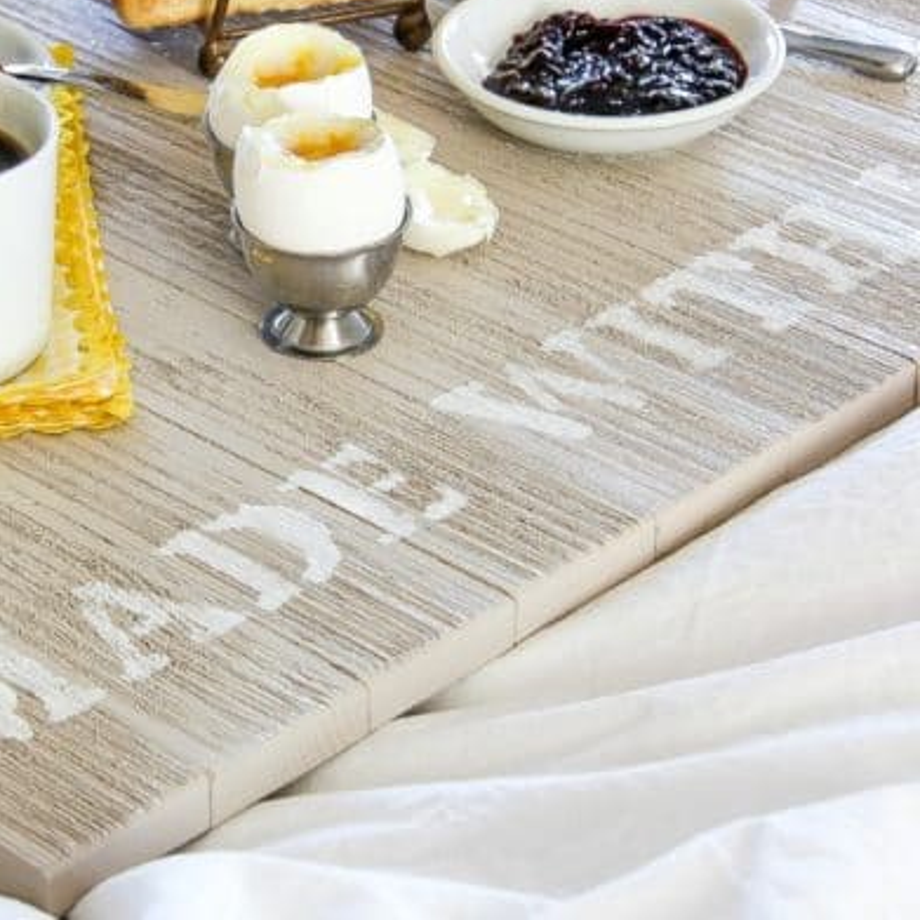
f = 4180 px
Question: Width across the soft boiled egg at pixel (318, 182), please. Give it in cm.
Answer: Probably around 4.4cm.

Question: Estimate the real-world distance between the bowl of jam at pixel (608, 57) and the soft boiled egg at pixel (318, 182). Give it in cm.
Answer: Looks like 16.7cm.

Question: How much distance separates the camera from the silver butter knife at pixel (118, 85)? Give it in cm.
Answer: About 120.8cm from the camera.

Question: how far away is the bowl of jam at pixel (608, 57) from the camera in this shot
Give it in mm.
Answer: It's 1207mm away.

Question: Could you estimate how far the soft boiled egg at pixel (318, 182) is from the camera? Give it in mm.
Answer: Around 1073mm.

